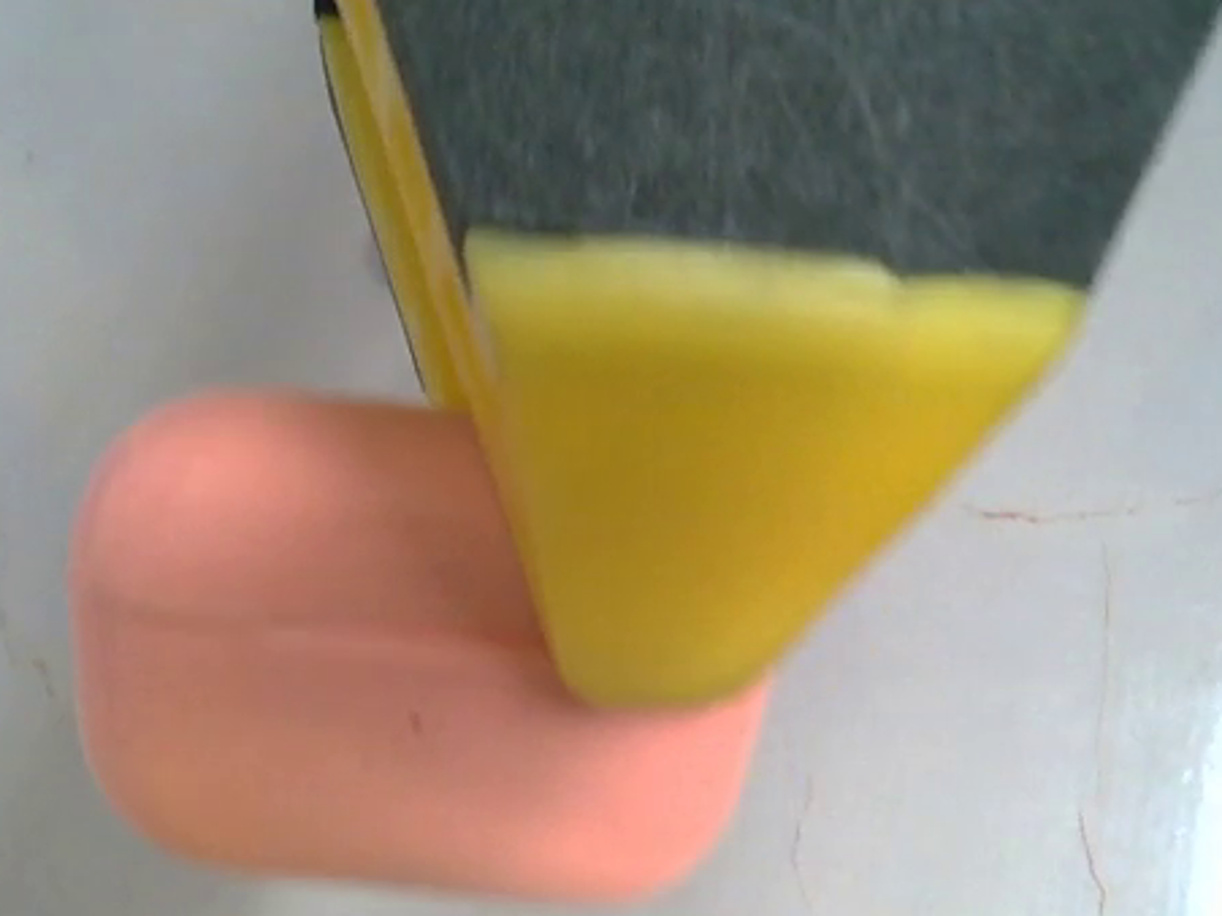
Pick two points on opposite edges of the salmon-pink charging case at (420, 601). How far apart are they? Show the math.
Physical span ≈ 4.0 cm
Edge pixels: (396, 882), (437, 412)
Span in pixels = √((437 - 396)² + (882 - 412)²) = 472 px
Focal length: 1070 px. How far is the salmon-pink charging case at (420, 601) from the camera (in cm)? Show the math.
Distance = focal length · physical span / span in pixels = 1070 · 4.0 / 472 = 9.1 cm
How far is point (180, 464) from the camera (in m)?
0.084
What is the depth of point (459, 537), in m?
0.083
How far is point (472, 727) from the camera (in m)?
0.084
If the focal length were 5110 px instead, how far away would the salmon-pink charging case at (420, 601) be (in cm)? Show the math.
Distance = focal length · physical span / span in pixels = 5110 · 4.0 / 472 = 43.3 cm
